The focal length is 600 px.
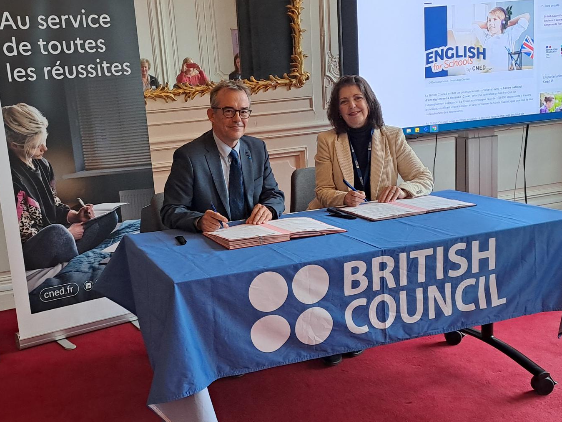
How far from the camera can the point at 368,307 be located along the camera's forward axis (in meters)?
1.95

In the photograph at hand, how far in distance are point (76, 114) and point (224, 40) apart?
1192mm

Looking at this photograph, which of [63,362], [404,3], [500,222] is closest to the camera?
[500,222]

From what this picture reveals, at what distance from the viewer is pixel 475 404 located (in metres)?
2.32

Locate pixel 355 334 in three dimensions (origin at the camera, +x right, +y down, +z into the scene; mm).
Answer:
(235, 391, 1939)

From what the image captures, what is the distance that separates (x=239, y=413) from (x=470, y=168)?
2238mm

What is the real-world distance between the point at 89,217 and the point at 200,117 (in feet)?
3.50

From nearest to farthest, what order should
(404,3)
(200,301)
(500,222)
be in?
(200,301), (500,222), (404,3)

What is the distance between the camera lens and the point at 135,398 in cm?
249

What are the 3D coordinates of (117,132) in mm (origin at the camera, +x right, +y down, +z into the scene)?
(-864, -417, 3139)

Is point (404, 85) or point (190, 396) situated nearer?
point (190, 396)

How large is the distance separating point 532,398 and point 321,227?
3.43 feet

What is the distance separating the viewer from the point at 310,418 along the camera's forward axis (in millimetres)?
2265

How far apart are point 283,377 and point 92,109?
1.65 m

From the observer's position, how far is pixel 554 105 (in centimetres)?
389

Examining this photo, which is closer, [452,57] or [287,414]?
[287,414]

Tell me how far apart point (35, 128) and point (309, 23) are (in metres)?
2.00

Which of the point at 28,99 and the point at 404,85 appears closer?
the point at 28,99

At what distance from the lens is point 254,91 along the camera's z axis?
3954mm

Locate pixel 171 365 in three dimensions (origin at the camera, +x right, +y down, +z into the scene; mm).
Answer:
(-304, 428, 1656)

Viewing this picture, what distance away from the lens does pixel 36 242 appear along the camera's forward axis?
300cm

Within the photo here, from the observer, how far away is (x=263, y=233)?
81.1 inches

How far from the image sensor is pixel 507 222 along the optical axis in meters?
2.16
